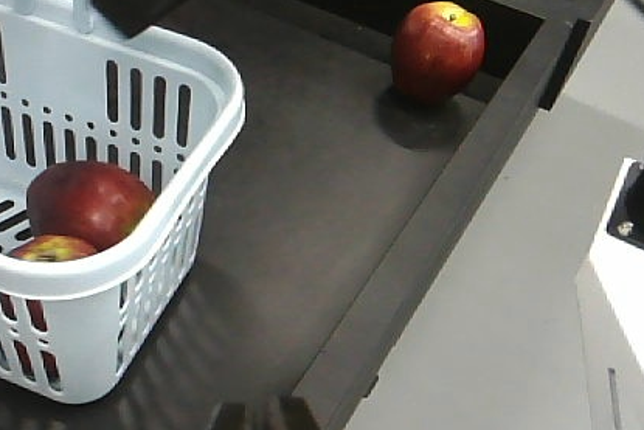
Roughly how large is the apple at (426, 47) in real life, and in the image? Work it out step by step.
Physical size ≈ 7.4 cm
Endpoints: (398, 31), (474, 75)
Size in pixels = √((474 - 398)² + (75 - 31)²) = 88 px
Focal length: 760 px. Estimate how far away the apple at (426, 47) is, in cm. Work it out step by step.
Distance from the camera = focal length · physical size / size in pixels = 760 · 7.4 / 88 = 63.9 cm
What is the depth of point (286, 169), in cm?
61.2
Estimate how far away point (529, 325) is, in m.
1.40
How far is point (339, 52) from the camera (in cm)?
73.2
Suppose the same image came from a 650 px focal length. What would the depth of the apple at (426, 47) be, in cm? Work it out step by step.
Distance from the camera = focal length · physical size / size in pixels = 650 · 7.4 / 88 = 54.7 cm
